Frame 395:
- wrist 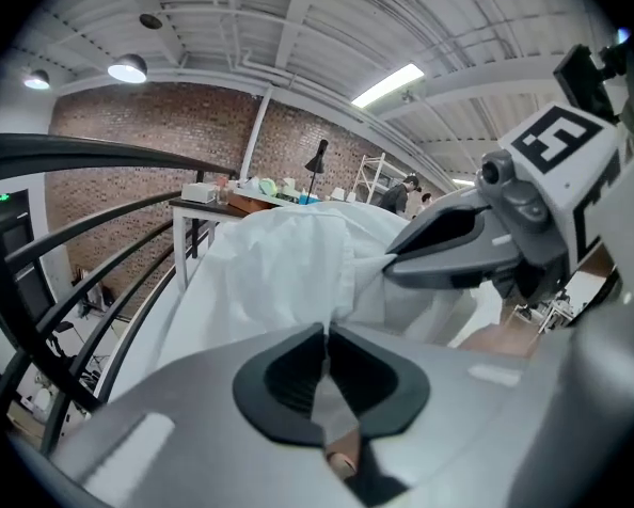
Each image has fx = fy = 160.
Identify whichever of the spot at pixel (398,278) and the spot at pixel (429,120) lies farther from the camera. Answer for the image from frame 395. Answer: the spot at pixel (429,120)
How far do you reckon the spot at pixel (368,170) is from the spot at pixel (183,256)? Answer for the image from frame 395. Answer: 3.48 m
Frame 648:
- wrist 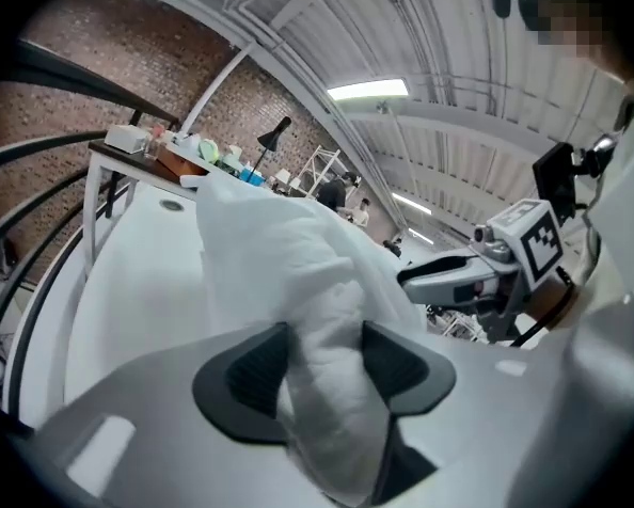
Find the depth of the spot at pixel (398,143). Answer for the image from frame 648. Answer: 2.65 m
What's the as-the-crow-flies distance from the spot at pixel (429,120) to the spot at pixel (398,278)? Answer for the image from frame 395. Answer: 3.68 m
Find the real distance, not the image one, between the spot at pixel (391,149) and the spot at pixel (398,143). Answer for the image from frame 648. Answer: 0.40 m
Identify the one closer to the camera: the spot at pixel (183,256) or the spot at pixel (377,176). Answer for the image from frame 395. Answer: the spot at pixel (183,256)
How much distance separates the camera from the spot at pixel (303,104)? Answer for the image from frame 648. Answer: 2.20 m
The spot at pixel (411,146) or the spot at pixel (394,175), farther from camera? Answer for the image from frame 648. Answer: the spot at pixel (394,175)
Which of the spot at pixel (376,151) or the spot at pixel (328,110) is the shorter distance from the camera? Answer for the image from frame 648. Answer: the spot at pixel (328,110)
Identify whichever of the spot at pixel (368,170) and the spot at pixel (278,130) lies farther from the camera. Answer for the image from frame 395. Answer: the spot at pixel (368,170)
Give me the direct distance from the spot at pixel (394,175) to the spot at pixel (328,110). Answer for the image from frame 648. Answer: 2.65 m
